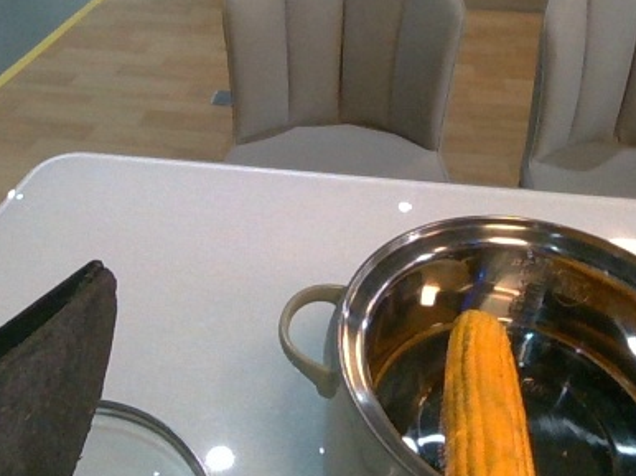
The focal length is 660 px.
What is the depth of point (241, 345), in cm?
55.7
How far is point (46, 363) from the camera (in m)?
0.078
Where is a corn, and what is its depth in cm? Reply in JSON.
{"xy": [490, 465], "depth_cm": 34.6}
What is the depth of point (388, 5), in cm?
133.2
